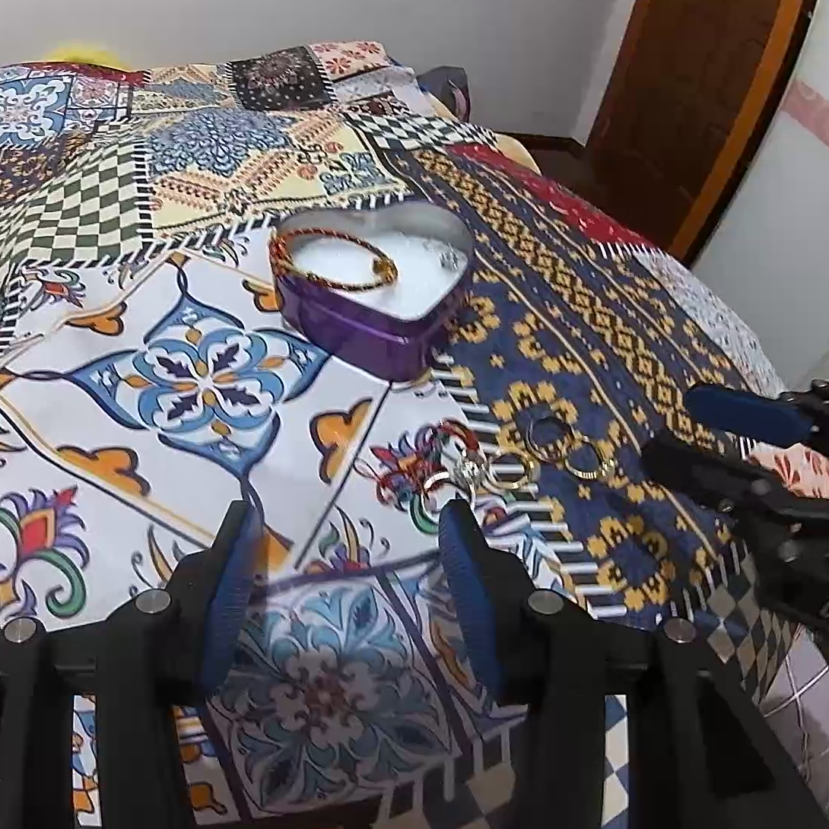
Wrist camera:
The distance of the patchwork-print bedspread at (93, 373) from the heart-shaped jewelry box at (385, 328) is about 12.1 centimeters.
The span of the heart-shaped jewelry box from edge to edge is 8.4 centimeters.
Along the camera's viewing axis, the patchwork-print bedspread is 17.0 centimeters out.
